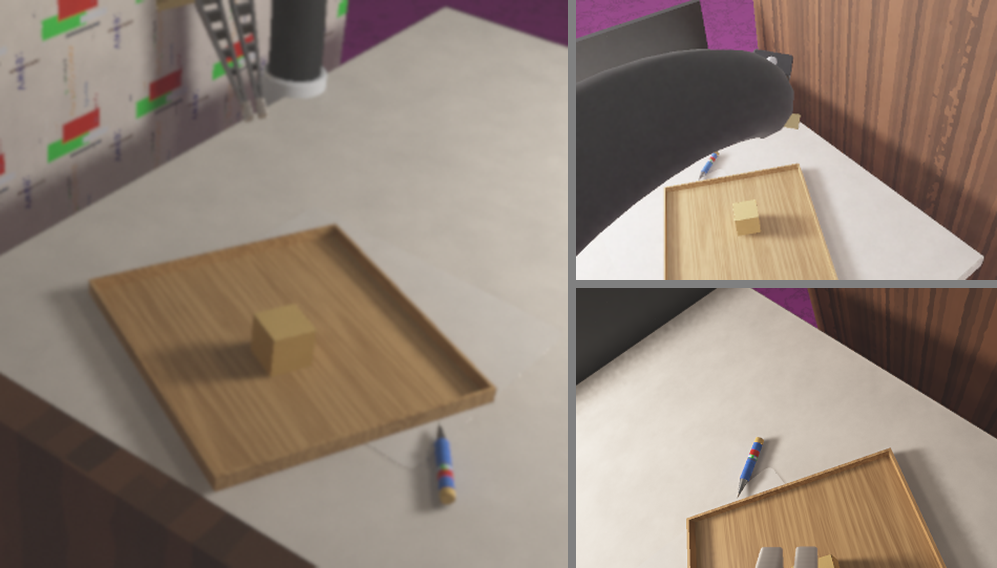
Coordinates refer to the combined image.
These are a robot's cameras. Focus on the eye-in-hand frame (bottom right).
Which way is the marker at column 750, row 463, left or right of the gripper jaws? left
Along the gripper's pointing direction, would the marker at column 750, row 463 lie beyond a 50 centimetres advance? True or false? false
